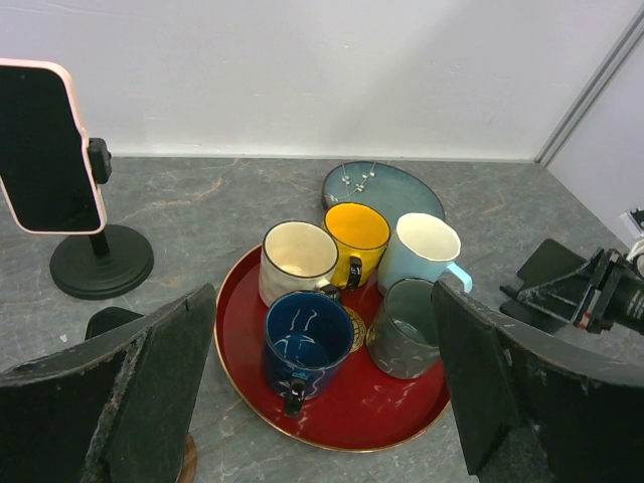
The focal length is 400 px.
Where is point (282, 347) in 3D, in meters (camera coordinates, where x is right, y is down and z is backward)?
(-0.051, 0.117, -0.443)

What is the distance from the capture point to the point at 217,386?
41.3cm

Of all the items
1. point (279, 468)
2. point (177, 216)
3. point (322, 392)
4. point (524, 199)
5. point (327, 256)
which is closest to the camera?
point (279, 468)

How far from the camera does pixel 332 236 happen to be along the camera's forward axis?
1.553 ft

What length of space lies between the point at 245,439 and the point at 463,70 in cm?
71.3

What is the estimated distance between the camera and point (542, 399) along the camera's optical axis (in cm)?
7.3

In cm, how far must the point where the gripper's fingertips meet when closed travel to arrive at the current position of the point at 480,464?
7.4

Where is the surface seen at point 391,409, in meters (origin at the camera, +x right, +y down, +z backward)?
(0.071, 0.182, -0.433)

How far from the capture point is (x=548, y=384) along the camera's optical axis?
7.0 centimetres

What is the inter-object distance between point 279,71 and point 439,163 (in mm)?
385

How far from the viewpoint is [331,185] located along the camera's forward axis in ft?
2.174

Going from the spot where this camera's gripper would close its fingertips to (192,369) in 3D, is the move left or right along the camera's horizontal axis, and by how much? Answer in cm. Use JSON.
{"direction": "left", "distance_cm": 4.1}

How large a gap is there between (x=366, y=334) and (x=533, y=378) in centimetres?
42.5

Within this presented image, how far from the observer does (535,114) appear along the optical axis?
0.874 m

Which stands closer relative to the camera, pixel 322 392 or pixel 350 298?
pixel 322 392

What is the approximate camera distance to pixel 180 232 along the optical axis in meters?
0.548

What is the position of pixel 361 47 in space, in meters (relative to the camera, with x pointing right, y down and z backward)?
(0.057, -0.326, -0.653)

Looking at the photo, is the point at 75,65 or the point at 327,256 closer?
the point at 327,256

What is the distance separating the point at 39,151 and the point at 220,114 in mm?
375

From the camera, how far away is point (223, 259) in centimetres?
53.2

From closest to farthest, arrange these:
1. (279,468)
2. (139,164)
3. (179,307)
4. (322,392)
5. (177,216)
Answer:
(179,307)
(279,468)
(322,392)
(177,216)
(139,164)

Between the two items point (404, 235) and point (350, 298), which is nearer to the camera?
point (404, 235)

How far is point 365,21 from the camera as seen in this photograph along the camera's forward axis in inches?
24.54

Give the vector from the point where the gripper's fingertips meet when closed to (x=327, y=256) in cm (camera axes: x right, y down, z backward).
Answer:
(0.1, -0.4, -31.8)

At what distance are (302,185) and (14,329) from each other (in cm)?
43.6

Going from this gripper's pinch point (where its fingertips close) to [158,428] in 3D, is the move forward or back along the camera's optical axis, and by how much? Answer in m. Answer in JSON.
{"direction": "back", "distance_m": 0.049}

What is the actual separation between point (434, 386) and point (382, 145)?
0.510 meters
